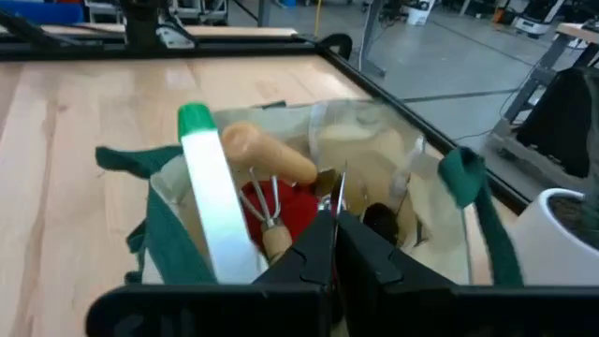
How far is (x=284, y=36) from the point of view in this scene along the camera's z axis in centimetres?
70.4

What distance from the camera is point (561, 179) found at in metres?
1.874

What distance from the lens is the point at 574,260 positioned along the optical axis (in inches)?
10.04

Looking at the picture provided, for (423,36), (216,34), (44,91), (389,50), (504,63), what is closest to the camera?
(44,91)

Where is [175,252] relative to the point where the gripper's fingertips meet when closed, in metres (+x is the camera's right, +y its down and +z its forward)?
(-0.059, 0.013, 0.007)

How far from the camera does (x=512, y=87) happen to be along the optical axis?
333.6cm

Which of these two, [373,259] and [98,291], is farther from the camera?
[98,291]

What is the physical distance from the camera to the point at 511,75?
3.649m

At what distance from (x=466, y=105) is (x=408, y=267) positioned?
318.8 cm

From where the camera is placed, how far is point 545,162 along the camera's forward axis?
1.957m

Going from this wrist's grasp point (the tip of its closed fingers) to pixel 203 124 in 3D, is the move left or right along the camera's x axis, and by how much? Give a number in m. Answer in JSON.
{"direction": "left", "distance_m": 0.049}

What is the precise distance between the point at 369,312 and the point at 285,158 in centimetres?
9.9

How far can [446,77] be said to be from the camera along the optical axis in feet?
10.697

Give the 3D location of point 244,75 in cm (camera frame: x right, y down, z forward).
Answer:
(-10.3, -17.6, 56.2)

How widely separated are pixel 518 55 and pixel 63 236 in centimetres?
556.1

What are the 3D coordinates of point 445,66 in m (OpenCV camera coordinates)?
(1.699, -1.207, 3.522)

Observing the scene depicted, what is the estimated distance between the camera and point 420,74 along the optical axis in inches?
126.57

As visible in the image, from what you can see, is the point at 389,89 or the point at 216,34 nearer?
the point at 216,34

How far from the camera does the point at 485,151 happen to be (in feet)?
7.267

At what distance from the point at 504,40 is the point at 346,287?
613.9 centimetres

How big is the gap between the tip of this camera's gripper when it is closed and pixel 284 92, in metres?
0.457

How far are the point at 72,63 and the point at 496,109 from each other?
10.720 feet

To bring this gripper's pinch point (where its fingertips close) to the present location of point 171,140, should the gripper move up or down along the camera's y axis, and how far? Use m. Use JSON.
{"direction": "up", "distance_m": 0.055}

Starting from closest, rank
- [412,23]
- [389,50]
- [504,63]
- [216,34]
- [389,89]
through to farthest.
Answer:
[216,34], [389,89], [389,50], [504,63], [412,23]

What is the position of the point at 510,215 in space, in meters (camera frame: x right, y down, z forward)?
(0.263, 0.057, 0.374)

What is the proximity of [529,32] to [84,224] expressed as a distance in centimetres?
668.1

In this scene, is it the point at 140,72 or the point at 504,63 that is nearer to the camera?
the point at 140,72
